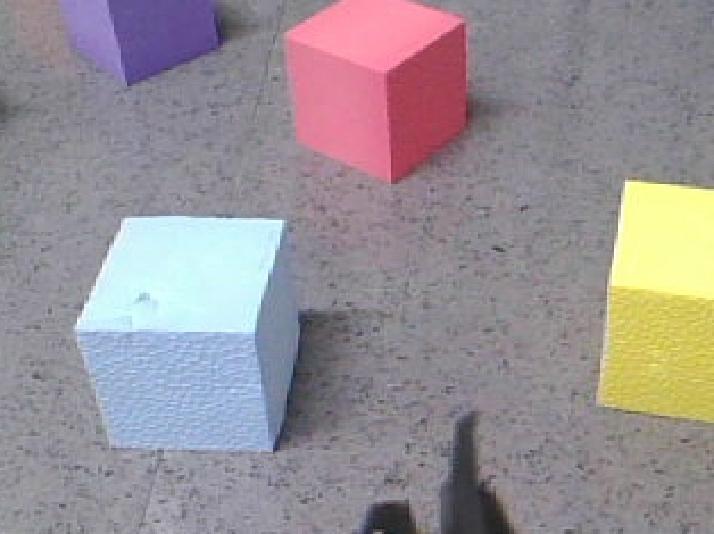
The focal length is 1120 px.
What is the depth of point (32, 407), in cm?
42.2
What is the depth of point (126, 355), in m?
0.373
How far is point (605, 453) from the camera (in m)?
0.394
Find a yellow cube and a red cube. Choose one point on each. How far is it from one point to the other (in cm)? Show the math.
Yellow cube: at (703, 271), depth ≈ 37.5 cm
Red cube: at (380, 60), depth ≈ 49.4 cm
Offset in the image plane ≈ 14.6 cm
Depth offset = 49.4 − 37.5 = 11.9 cm
Total distance = √(offset in the image plane² + depth offset²) = √(14.6² + 11.9²) = 18.8 cm
